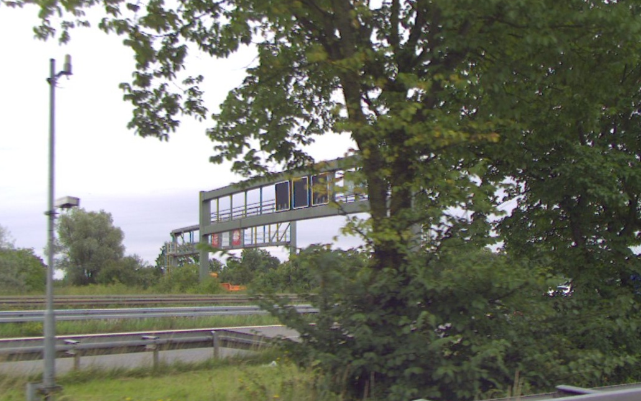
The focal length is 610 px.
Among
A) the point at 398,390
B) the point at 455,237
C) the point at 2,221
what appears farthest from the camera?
the point at 2,221

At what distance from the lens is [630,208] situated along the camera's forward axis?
36.6 ft

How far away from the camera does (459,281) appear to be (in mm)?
4996

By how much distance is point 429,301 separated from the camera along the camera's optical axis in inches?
201

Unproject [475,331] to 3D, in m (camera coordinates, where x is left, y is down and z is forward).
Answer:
(-1.39, 1.13, 5.43)

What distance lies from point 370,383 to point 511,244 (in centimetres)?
778

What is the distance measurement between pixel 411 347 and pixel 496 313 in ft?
4.51

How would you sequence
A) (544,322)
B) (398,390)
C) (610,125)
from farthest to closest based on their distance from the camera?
(610,125), (544,322), (398,390)

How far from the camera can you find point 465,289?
16.7 ft

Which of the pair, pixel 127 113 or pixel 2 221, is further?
pixel 2 221

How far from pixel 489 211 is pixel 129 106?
4.18 m

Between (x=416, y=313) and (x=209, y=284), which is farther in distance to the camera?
(x=209, y=284)

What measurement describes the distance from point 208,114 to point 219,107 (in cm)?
132

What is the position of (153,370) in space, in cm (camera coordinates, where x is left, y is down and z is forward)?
(273, 265, 969)

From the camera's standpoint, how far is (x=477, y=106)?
6112mm

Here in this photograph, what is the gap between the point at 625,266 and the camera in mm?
10213

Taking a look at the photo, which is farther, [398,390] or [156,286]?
[156,286]

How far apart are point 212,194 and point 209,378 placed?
3833cm

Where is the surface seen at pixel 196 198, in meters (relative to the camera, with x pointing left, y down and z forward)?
(9.63, -0.16, 47.37)

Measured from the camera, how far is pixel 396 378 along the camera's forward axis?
4.95 meters

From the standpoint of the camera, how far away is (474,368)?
4.97 m

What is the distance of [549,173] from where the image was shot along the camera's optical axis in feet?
33.0

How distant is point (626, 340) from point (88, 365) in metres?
8.25
